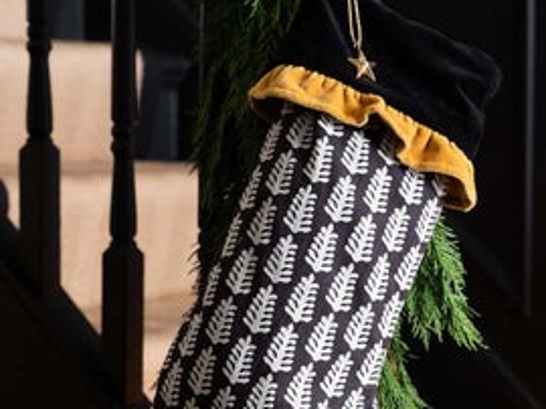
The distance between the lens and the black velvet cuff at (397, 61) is 138 cm.
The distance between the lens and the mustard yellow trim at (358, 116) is 133 cm.
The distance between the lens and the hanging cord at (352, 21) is 138 cm.
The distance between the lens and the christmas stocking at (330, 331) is 132 cm.
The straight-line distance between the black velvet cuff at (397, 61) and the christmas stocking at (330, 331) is 21 cm.
